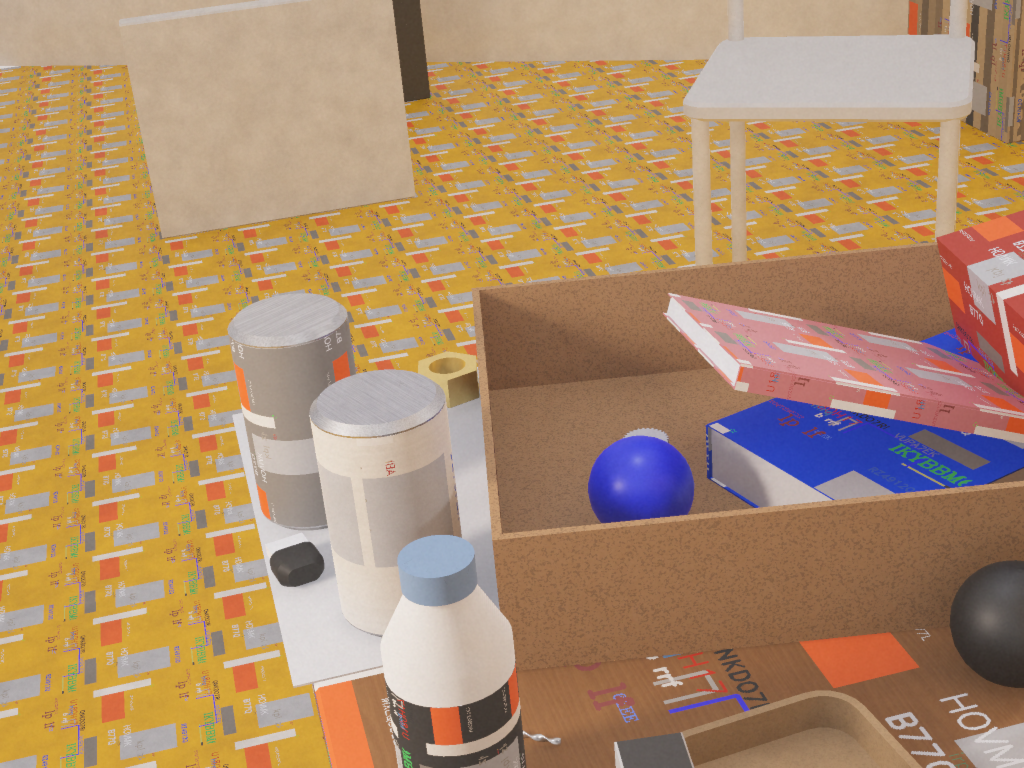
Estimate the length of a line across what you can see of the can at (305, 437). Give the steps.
Actual span ≈ 13.4 cm
Endpoints: (282, 295), (321, 528)
Span in the image = √((321 - 282)² + (528 - 295)²) = 236 px
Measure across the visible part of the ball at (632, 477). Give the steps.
Actual span ≈ 5.5 cm
Endpoints: (588, 482), (691, 472)
Span in the image = √((691 - 588)² + (482 - 472)²) = 103 px
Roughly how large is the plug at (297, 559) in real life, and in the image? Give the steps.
Actual span ≈ 2.6 cm
Endpoints: (271, 568), (319, 552)
Span in the image = √((319 - 271)² + (568 - 552)²) = 51 px
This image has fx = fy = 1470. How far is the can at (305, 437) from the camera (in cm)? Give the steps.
Distance from the camera = focal length × actual span / span in the image = 1470 × 13.4 / 236 = 83.5 cm
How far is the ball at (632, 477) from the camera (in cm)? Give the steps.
Distance from the camera = focal length × actual span / span in the image = 1470 × 5.5 / 103 = 78.5 cm
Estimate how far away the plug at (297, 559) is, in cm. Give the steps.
Distance from the camera = focal length × actual span / span in the image = 1470 × 2.6 / 51 = 74.9 cm
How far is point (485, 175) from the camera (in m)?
3.512
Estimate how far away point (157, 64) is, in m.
3.138
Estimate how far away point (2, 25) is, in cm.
490.9
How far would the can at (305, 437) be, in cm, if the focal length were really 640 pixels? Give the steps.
Distance from the camera = focal length × actual span / span in the image = 640 × 13.4 / 236 = 36.3 cm
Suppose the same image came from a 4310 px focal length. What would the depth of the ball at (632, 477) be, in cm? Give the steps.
Distance from the camera = focal length × actual span / span in the image = 4310 × 5.5 / 103 = 230.1 cm
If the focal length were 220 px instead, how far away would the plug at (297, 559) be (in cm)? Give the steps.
Distance from the camera = focal length × actual span / span in the image = 220 × 2.6 / 51 = 11.2 cm
